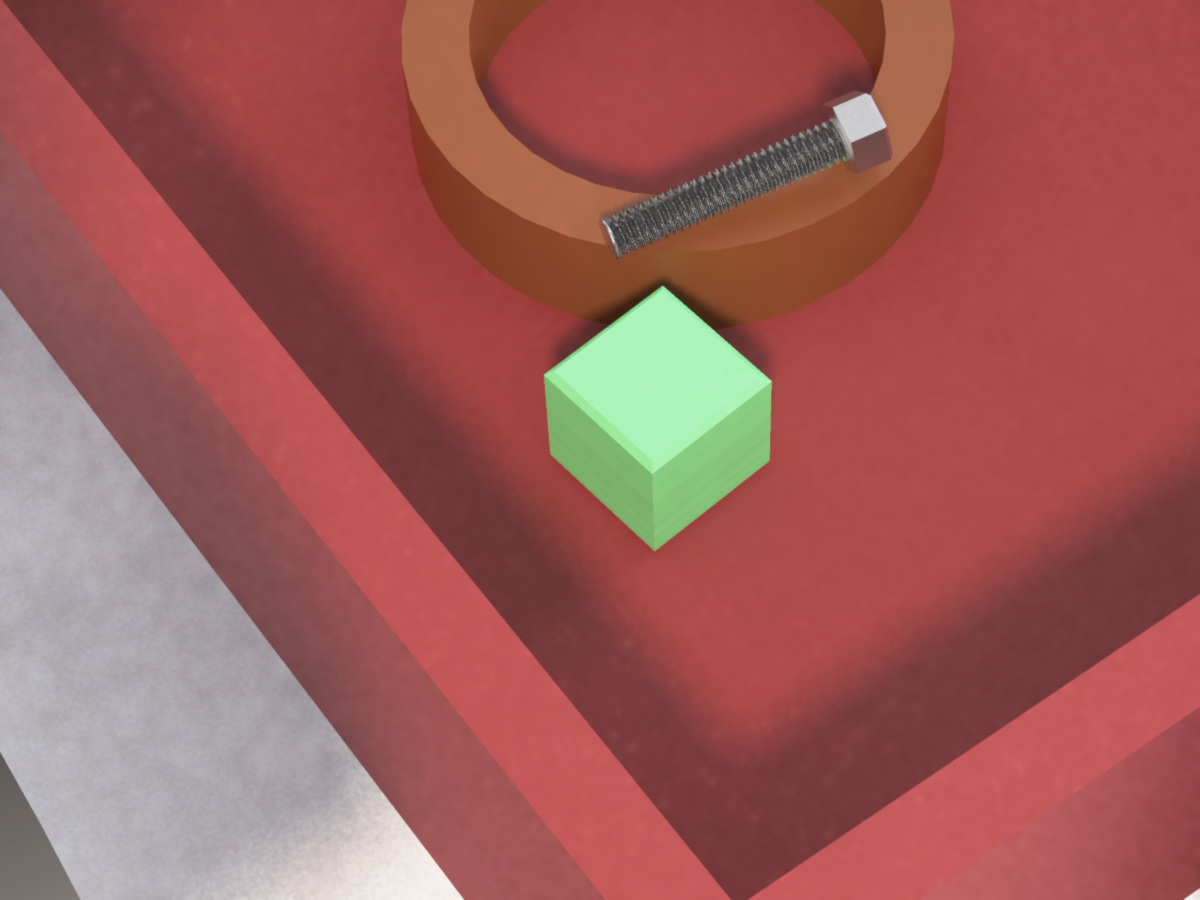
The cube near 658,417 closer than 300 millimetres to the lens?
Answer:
no
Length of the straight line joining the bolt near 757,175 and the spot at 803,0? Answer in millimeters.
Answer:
76
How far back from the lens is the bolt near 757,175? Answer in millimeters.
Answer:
551
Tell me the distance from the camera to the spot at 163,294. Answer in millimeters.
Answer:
493
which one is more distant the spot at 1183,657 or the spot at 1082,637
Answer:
spot at 1082,637
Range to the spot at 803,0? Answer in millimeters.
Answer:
615
